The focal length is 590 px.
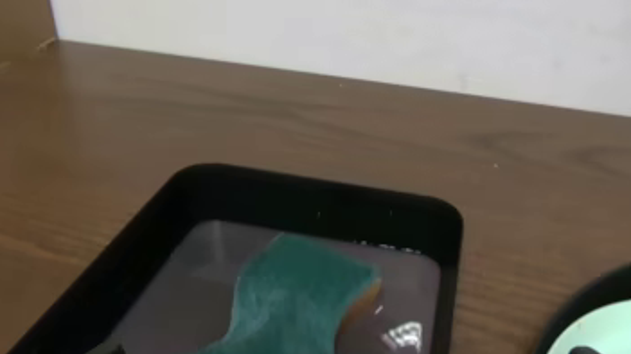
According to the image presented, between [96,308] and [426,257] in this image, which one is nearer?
[96,308]

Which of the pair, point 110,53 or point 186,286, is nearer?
point 186,286

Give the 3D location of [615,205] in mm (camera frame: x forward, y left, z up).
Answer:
(427, -227, -22)

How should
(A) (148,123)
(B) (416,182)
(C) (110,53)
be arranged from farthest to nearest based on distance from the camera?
(C) (110,53), (A) (148,123), (B) (416,182)

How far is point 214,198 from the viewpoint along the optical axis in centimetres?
39.9

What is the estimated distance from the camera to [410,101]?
581 mm

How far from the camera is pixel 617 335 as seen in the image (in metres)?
0.298

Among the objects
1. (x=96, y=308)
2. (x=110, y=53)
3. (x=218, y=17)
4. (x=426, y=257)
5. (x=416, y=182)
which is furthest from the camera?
(x=110, y=53)

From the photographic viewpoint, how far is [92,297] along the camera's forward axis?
309 millimetres

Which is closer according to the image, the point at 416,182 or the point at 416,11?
the point at 416,182

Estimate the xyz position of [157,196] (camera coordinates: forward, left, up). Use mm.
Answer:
(363, 96, -12)

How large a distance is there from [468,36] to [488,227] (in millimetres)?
236

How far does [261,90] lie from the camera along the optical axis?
0.604 meters

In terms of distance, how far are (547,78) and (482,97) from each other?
6.6 centimetres

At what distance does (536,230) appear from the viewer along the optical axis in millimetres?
402

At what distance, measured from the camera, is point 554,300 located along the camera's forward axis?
34.6cm

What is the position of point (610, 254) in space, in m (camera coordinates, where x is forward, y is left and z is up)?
(0.381, -0.198, -0.052)

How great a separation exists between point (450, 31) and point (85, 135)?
354 mm

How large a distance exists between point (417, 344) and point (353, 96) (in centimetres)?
32.7

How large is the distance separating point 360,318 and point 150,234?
0.444ft

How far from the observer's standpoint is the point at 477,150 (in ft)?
1.637

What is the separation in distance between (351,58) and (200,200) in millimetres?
283

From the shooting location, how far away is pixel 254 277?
0.318m
